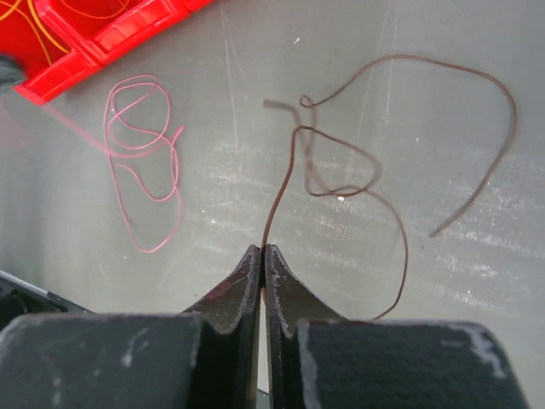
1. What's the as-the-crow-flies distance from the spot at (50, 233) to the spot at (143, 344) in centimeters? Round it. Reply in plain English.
Taking depth into account, the spot at (50, 233) and the spot at (143, 344) are 55 cm apart.
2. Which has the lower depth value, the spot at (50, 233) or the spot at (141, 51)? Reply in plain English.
Of the spot at (50, 233) and the spot at (141, 51), nearest the camera position is the spot at (141, 51).
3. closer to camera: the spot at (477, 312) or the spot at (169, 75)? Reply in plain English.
The nearer to the camera, of the spot at (477, 312) and the spot at (169, 75), is the spot at (477, 312).
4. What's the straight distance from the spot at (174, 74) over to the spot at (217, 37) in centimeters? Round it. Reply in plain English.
Measured point to point, the spot at (174, 74) and the spot at (217, 37) are 6 cm apart.
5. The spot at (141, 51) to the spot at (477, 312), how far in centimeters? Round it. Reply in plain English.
distance from the spot at (141, 51) to the spot at (477, 312) is roughly 43 cm
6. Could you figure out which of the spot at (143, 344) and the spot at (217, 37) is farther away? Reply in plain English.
Depth comparison of the spot at (143, 344) and the spot at (217, 37): the farther is the spot at (217, 37).
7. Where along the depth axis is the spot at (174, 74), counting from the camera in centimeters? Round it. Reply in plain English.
The distance between the lens and the spot at (174, 74) is 36 cm.
